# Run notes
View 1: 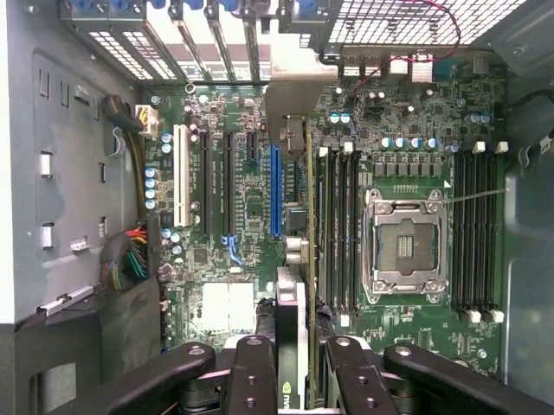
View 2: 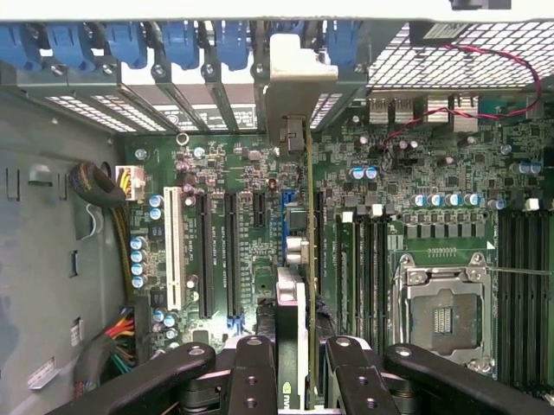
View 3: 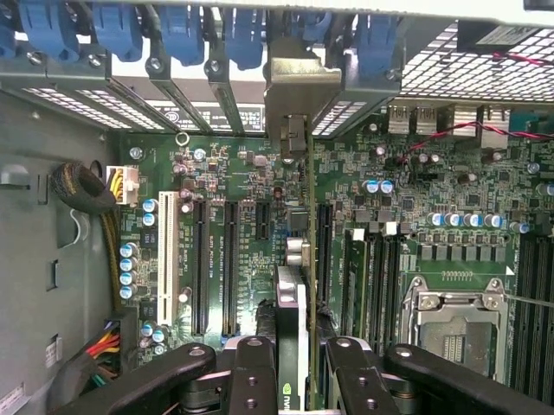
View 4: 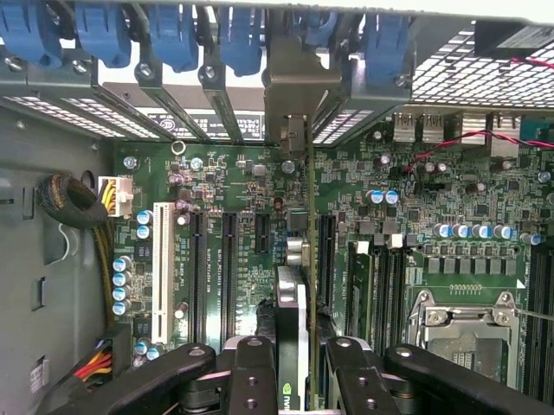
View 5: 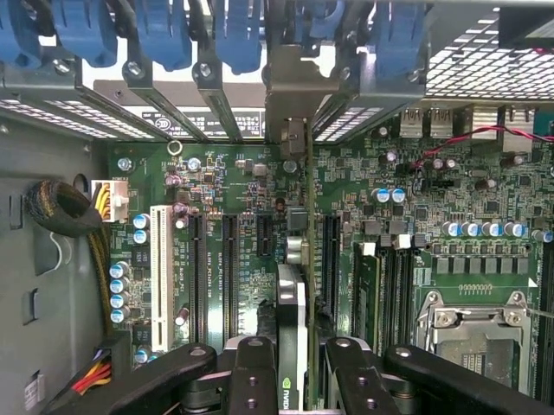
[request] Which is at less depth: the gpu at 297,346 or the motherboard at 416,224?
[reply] gpu
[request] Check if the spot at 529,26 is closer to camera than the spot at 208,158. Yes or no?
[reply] Yes.
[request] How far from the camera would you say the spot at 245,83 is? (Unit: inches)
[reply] 4.0
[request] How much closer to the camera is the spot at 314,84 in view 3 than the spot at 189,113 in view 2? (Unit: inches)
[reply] 2.8
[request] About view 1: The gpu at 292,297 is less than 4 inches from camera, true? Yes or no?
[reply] No.
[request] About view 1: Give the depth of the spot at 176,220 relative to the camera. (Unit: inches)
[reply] 11.4
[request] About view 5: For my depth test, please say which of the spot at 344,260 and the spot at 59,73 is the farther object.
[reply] spot at 344,260
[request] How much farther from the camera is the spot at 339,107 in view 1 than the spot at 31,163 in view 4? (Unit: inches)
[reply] 5.9
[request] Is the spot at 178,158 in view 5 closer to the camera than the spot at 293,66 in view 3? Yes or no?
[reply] No.
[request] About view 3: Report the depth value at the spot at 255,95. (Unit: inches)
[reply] 5.5
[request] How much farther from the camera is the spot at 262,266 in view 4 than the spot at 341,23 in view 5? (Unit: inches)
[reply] 5.0
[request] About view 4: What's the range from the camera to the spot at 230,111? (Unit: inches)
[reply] 5.5
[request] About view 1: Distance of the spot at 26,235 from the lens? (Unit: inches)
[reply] 6.6
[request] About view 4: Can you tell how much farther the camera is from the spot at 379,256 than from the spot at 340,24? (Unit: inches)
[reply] 4.7
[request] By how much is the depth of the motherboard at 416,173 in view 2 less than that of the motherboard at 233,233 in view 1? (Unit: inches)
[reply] 1.9
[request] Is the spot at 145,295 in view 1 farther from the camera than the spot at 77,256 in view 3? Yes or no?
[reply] Yes.
